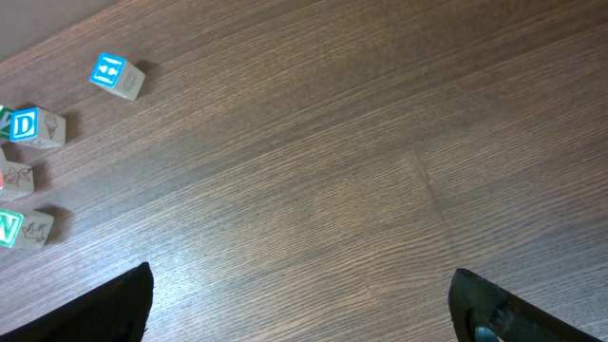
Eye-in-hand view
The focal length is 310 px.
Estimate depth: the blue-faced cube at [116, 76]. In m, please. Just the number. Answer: 0.285
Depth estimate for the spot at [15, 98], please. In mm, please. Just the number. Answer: 336
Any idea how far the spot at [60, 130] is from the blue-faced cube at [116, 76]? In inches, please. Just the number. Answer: 3.6
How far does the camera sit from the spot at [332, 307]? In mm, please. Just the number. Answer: 246
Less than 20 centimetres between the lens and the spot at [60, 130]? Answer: No
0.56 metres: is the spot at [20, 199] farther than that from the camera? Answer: No
